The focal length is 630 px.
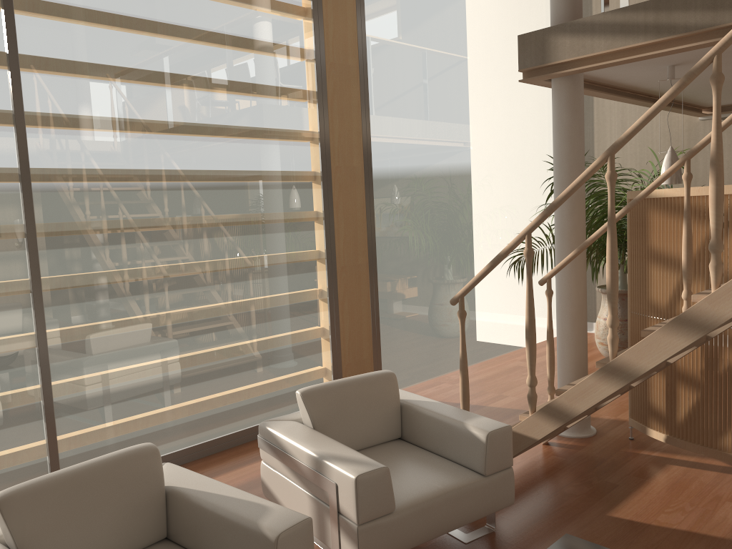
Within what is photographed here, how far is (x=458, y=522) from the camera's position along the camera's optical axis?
9.11ft

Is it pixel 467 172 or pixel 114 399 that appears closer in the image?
pixel 114 399

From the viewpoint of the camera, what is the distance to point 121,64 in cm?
379

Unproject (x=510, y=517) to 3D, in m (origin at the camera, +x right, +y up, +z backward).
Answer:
(0.74, -1.25, -3.24)

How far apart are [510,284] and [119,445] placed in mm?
4372

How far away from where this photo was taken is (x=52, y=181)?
354 cm

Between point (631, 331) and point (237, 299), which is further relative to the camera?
point (237, 299)

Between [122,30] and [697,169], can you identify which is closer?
[122,30]

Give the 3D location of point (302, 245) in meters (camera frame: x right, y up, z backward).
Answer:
(-0.48, 0.22, -4.81)

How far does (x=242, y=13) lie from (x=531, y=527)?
369cm

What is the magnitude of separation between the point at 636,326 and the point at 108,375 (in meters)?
3.31

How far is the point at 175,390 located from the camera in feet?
13.5

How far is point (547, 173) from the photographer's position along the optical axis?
7.32 m

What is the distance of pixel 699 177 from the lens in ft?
21.9

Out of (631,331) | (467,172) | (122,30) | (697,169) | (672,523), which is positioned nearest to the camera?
(672,523)

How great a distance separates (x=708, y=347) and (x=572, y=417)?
1170 millimetres

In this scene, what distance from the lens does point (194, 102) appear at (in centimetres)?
414

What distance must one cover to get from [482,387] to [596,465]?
5.88 feet

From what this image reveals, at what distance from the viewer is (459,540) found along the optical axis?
3.05 metres

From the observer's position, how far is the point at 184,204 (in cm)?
411

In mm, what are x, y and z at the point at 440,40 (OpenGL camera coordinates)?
(694, 2173, -5885)

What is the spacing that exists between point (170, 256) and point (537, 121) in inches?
185

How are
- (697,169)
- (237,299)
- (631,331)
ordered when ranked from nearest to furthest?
(631,331) → (237,299) → (697,169)
